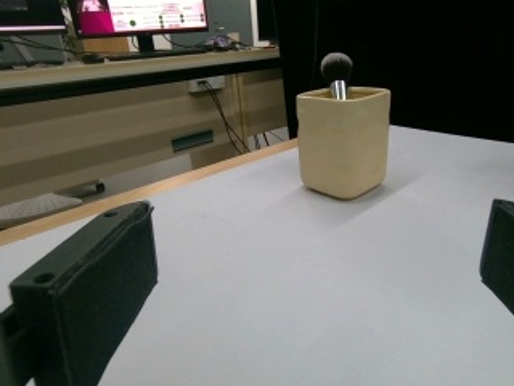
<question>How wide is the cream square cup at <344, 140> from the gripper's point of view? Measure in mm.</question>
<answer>99</answer>
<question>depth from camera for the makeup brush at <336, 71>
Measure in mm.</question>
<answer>403</answer>
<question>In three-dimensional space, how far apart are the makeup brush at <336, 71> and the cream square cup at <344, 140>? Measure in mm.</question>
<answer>102</answer>
